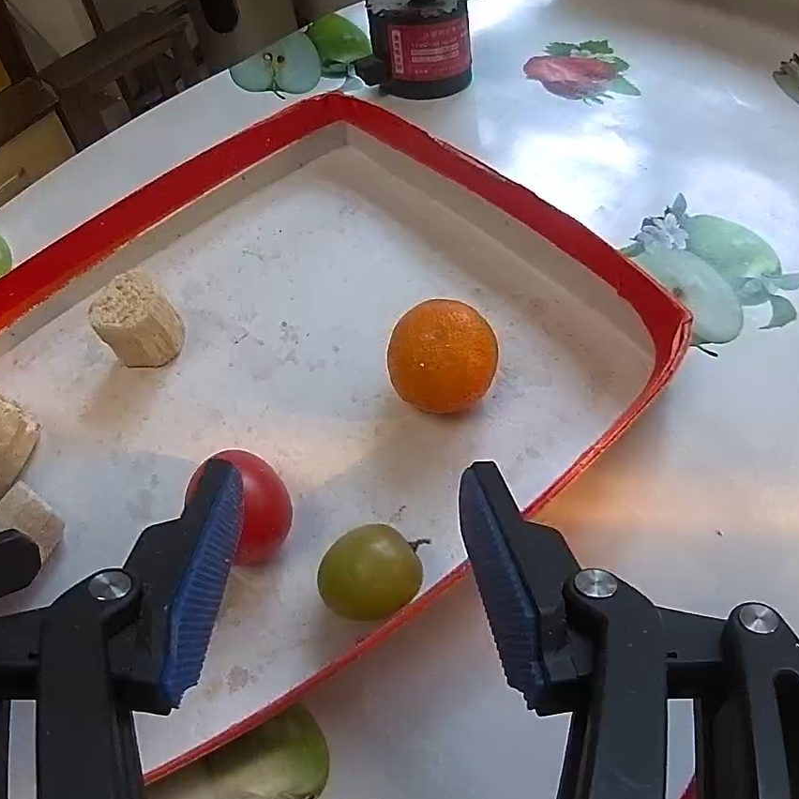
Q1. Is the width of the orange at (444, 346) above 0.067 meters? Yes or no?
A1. no

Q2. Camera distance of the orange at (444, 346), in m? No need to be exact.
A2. 0.17

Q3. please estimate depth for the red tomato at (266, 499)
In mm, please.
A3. 151

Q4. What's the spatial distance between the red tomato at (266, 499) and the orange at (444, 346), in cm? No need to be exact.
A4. 7

